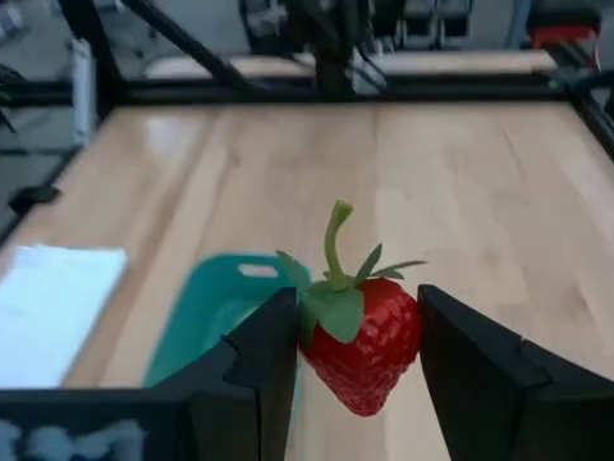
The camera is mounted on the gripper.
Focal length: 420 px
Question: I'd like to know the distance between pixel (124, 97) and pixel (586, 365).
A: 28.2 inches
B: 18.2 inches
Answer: A

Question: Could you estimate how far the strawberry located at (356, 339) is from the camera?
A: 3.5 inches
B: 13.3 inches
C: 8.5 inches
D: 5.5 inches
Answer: A

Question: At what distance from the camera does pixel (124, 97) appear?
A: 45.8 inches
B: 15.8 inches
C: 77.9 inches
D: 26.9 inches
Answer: D

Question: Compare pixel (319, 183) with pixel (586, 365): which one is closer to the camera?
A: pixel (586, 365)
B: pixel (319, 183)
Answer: A

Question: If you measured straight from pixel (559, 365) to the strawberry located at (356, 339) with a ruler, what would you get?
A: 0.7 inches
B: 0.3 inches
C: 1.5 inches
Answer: C

